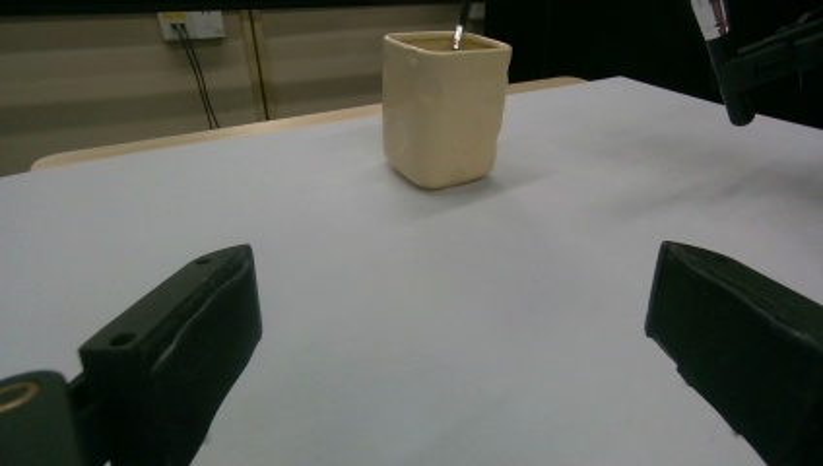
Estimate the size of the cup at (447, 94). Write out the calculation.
Real size ≈ 13.3 cm
Endpoints: (447, 32), (447, 185)
Apparent size = 185 - 32 = 153 px
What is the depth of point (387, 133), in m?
0.36
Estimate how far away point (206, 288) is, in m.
0.07
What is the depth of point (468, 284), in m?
0.25
